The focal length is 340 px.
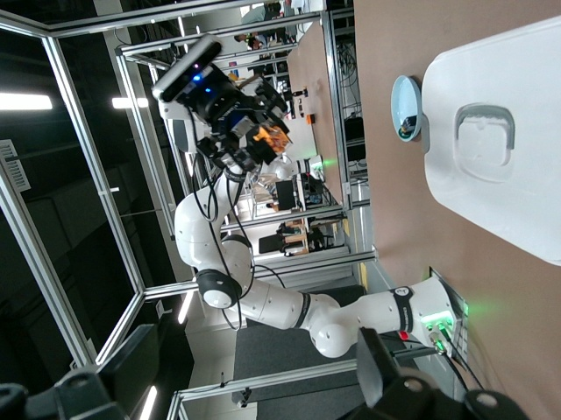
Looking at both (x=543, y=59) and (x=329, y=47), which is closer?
(x=543, y=59)

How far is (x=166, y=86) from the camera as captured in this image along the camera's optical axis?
0.45 metres

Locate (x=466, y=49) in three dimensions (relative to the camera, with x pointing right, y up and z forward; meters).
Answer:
(0.232, 0.205, 0.423)

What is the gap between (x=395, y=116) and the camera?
105.6 cm

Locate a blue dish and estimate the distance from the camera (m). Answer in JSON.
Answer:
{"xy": [407, 107], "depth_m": 0.974}

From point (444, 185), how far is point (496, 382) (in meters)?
0.54

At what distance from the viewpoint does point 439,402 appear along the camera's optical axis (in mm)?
101

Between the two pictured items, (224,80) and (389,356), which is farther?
(224,80)

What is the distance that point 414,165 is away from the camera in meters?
1.02

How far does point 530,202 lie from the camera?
0.36 m

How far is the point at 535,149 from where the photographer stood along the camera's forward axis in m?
0.34

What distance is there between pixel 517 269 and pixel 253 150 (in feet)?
1.78

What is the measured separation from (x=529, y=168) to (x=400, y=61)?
74.4cm

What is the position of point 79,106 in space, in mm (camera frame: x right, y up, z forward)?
(-850, 440, 1405)

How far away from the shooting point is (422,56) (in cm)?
85.1

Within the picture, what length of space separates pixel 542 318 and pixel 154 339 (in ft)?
2.26

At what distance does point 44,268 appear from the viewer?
40.00 inches

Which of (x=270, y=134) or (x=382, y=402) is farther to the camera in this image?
(x=270, y=134)
